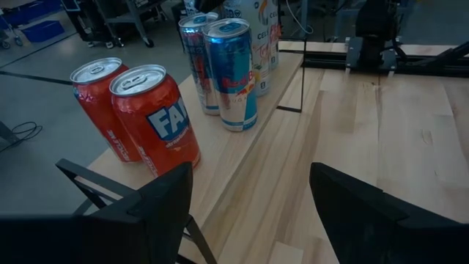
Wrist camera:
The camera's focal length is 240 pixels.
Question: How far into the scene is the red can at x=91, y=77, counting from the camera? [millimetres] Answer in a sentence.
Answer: Seen from the camera, the red can at x=91, y=77 lies at a depth of 237 mm.

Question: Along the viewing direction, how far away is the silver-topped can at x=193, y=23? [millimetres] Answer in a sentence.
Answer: From the viewpoint of this photo, the silver-topped can at x=193, y=23 is 288 mm away.

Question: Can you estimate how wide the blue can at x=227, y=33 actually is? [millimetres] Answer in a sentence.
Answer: The estimated width of the blue can at x=227, y=33 is 45 mm.

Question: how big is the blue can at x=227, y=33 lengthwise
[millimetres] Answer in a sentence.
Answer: Along its longest axis, the blue can at x=227, y=33 measures 138 mm.

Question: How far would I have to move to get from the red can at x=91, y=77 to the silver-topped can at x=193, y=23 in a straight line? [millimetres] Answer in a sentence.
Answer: The red can at x=91, y=77 and the silver-topped can at x=193, y=23 sit about 132 mm from each other.

